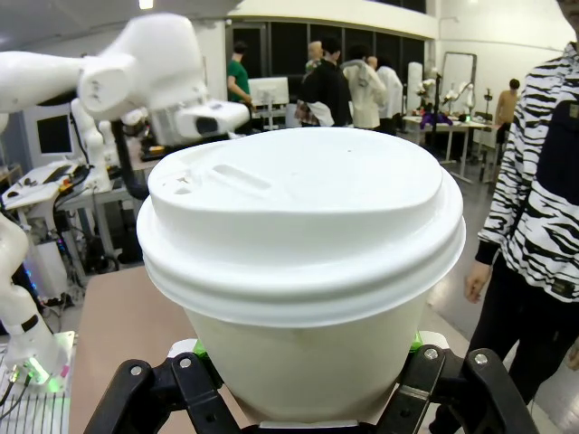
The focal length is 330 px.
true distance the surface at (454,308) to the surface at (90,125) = 2.57 meters
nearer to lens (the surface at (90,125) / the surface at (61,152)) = The surface at (90,125)
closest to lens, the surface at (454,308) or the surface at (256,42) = The surface at (454,308)
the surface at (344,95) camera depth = 2.85 meters
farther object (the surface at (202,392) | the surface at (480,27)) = The surface at (480,27)
